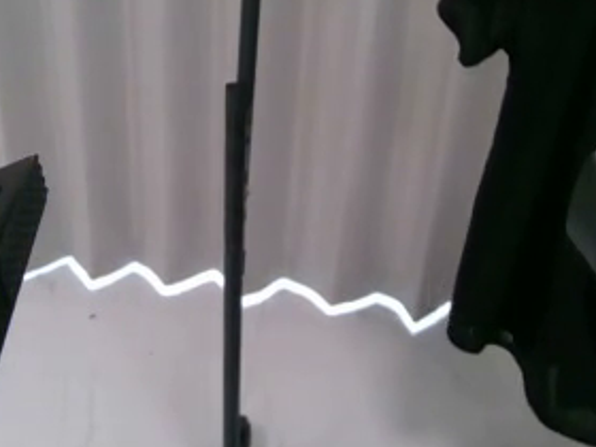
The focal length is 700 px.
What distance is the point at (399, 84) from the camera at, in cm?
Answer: 138.6 centimetres or so.
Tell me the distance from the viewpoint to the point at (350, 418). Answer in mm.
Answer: About 1333 millimetres.
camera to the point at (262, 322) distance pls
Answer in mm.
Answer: 1537 millimetres or so.
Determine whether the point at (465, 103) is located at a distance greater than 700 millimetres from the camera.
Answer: yes
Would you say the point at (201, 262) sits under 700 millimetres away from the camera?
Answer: no
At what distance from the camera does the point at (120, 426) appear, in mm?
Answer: Estimated at 1250 millimetres.
